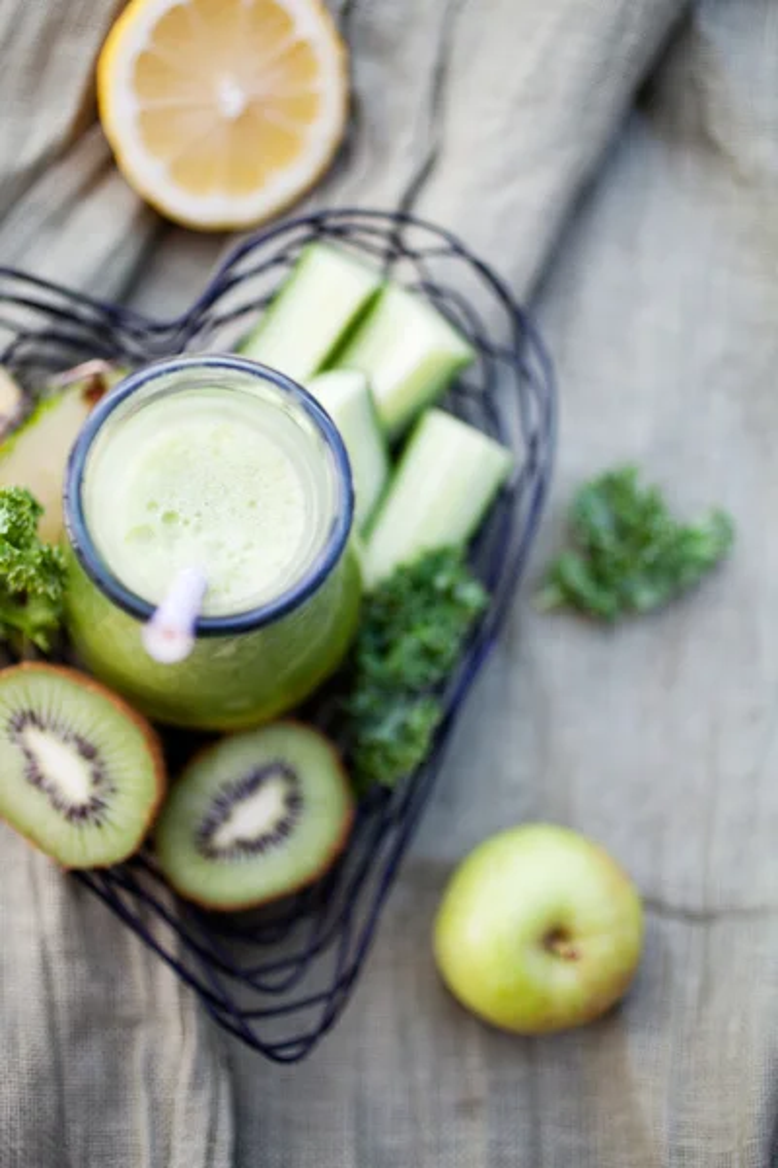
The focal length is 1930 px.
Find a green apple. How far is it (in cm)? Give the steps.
Location: (539, 929)
Edge pixels: (452, 991), (623, 873)
Span in the image = sqrt((623 - 452)**2 + (991 - 873)**2) = 208 px
Physical span ~ 5.9 cm
Depth = focal length * physical span / span in the image = 1930 * 5.9 / 208 = 54.7 cm
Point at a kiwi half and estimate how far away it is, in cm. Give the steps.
Location: (255, 818)
Edge pixels: (170, 882), (337, 756)
Span in the image = sqrt((337 - 170)**2 + (882 - 756)**2) = 209 px
Physical span ~ 5.8 cm
Depth = focal length * physical span / span in the image = 1930 * 5.8 / 209 = 53.6 cm
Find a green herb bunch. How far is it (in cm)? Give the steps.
Location: (405, 664)
Edge pixels: (362, 789), (446, 549)
Span in the image = sqrt((446 - 362)**2 + (789 - 549)**2) = 254 px
Physical span ~ 7.1 cm
Depth = focal length * physical span / span in the image = 1930 * 7.1 / 254 = 53.9 cm
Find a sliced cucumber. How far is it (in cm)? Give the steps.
Location: (436, 493)
Edge pixels: (368, 584), (481, 433)
Span in the image = sqrt((481 - 368)**2 + (584 - 433)**2) = 189 px
Physical span ~ 5.4 cm
Depth = focal length * physical span / span in the image = 1930 * 5.4 / 189 = 55.1 cm
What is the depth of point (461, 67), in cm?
59.3
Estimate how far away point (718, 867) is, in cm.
58.6
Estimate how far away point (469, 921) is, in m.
0.552
